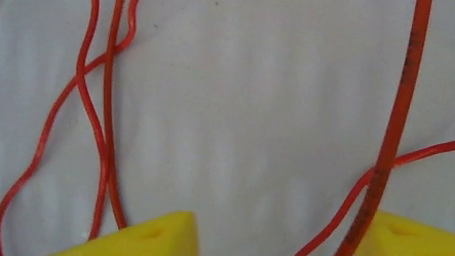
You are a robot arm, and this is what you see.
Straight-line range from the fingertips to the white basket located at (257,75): 6.7 cm.
